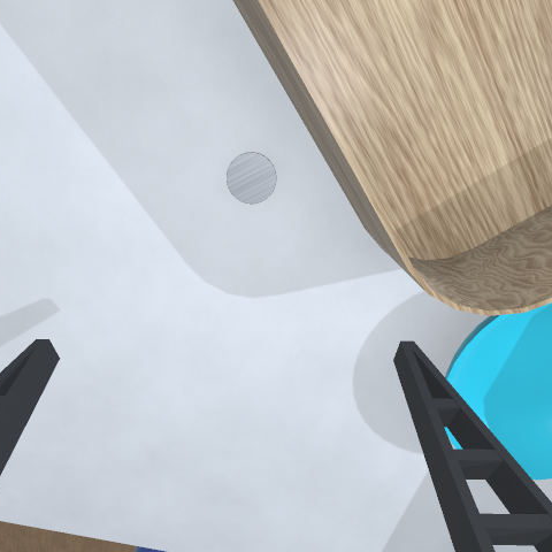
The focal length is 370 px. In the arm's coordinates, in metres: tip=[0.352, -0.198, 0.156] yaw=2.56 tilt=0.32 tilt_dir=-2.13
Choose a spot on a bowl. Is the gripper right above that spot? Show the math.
Bowl: pixel (551, 381)
Spot straight below the gripper: (245, 244)
Offset right in the picture ≈ 0.182 m
Offset up in the picture ≈ -0.082 m
Picture right, in the arm's axes = (cos(yaw), sin(yaw)) = (cos(2.56), sin(2.56)) = (-0.836, 0.549)
Picture up, in the arm's axes = (-sin(yaw), cos(yaw)) = (-0.549, -0.836)
Move = offset right * picture right + offset up * picture up = 0.182 * (-0.836, 0.549) + (-0.082) * (-0.549, -0.836) = (-0.107, 0.168) m
Target = tip + move = (0.352, -0.198) + (-0.107, 0.168) = (0.245, -0.030) m
Length of the move = sqrt((-0.107)^2 + 0.168^2) = 0.199 m
Lined up (within 0.02 m)? 0.199 >= 0.02, so no
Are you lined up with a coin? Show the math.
Coin: pixel (251, 177)
Spot straight below the gripper: (245, 244)
Offset right in the picture ≈ 0.004 m
Offset up in the picture ≈ 0.035 m
Picture right, in the arm's axes = (cos(yaw), sin(yaw)) = (cos(2.56), sin(2.56)) = (-0.836, 0.549)
Picture up, in the arm's axes = (-sin(yaw), cos(yaw)) = (-0.549, -0.836)
Move = offset right * picture right + offset up * picture up = 0.004 * (-0.836, 0.549) + 0.035 * (-0.549, -0.836) = (-0.023, -0.027) m
Target = tip + move = (0.352, -0.198) + (-0.023, -0.027) = (0.329, -0.225) m
Length of the move = sqrt((-0.023)^2 + (-0.027)^2) = 0.035 m
Lined up (within 0.02 m)? 0.035 >= 0.02, so no
